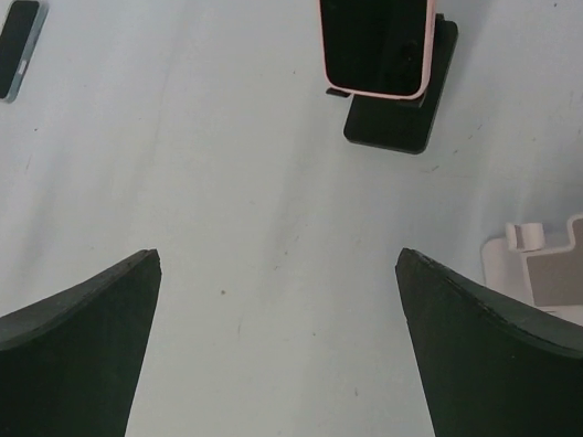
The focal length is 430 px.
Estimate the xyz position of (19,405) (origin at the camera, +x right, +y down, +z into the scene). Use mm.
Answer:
(-45, 31, 70)

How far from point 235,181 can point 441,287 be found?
0.324 meters

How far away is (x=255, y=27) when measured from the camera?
440 millimetres

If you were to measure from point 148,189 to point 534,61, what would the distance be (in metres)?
0.373

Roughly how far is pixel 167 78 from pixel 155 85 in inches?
0.67

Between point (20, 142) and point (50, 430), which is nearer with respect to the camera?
point (50, 430)

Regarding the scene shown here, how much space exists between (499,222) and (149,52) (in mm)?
413

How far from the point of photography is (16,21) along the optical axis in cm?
59.4

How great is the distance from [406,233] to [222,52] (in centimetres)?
27.2

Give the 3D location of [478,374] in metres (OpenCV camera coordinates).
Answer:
(0.039, 0.032, 0.090)

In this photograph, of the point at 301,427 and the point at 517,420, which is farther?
the point at 301,427

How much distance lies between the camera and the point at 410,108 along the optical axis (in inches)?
13.91

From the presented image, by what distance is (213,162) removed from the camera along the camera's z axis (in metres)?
0.430

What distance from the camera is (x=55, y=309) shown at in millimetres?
91

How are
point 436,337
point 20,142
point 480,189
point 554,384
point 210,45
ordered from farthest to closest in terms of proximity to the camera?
1. point 20,142
2. point 210,45
3. point 480,189
4. point 436,337
5. point 554,384

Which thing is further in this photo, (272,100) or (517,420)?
(272,100)

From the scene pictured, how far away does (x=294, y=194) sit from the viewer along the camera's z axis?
0.389 meters

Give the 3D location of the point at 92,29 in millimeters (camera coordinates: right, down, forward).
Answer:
(-258, -245, 543)

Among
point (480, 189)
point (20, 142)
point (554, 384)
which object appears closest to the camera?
point (554, 384)

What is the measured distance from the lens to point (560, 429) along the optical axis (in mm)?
67

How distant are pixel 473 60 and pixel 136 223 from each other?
0.356 metres

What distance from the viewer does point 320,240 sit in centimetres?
37.2

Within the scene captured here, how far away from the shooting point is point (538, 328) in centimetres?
8.1
